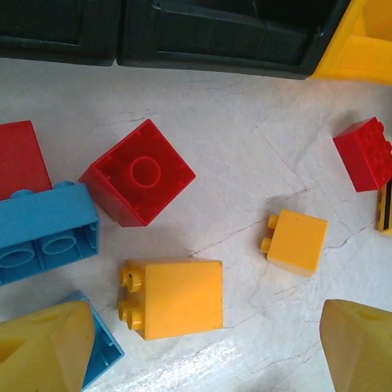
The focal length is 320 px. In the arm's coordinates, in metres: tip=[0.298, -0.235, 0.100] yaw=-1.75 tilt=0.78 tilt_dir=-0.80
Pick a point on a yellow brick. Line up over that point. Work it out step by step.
Yellow brick: at (171, 297)
Going straight down, the gripper lands at: (146, 296)
Gap right in the image ≈ 0.010 m
Gap up in the image ≈ -0.001 m
Image right, in the arm's axes = (cos(yaw), sin(yaw)) = (cos(-1.75), sin(-1.75)) = (-0.178, -0.984)
Image up, in the arm's axes = (-sin(yaw), cos(yaw)) = (0.984, -0.178)
Move = gap right × image right + gap up × image up = 0.010 × (-0.178, -0.984) + (-0.001) × (0.984, -0.178) = (-0.003, -0.010) m
Target = tip + move = (0.298, -0.235) + (-0.003, -0.010) = (0.295, -0.245) m
Distance to move = √((-0.003)² + (-0.010)²) = 0.010 m
Already lined up (within 0.02 m)? 0.010 < 0.02, so yes
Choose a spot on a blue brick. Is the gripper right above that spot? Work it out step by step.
Blue brick: at (19, 237)
Going straight down, the gripper lands at: (146, 296)
Gap right in the image ≈ -0.049 m
Gap up in the image ≈ 0.025 m
Image right, in the arm's axes = (cos(yaw), sin(yaw)) = (cos(-1.75), sin(-1.75)) = (-0.178, -0.984)
Image up, in the arm's axes = (-sin(yaw), cos(yaw)) = (0.984, -0.178)
Move = gap right × image right + gap up × image up = -0.049 × (-0.178, -0.984) + 0.025 × (0.984, -0.178) = (0.033, 0.044) m
Target = tip + move = (0.298, -0.235) + (0.033, 0.044) = (0.331, -0.191) m
Distance to move = √(0.033² + 0.044²) = 0.055 m
Lined up (within 0.02 m)? 0.055 ≥ 0.02, so no
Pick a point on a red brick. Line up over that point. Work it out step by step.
Red brick: at (137, 172)
Going straight down, the gripper lands at: (146, 296)
Gap right in the image ≈ -0.008 m
Gap up in the image ≈ 0.050 m
Image right, in the arm's axes = (cos(yaw), sin(yaw)) = (cos(-1.75), sin(-1.75)) = (-0.178, -0.984)
Image up, in the arm's axes = (-sin(yaw), cos(yaw)) = (0.984, -0.178)
Move = gap right × image right + gap up × image up = -0.008 × (-0.178, -0.984) + 0.050 × (0.984, -0.178) = (0.051, -0.001) m
Target = tip + move = (0.298, -0.235) + (0.051, -0.001) = (0.349, -0.236) m
Distance to move = √(0.051² + (-0.001)²) = 0.051 m
Already lined up (within 0.02 m)? 0.051 ≥ 0.02, so no
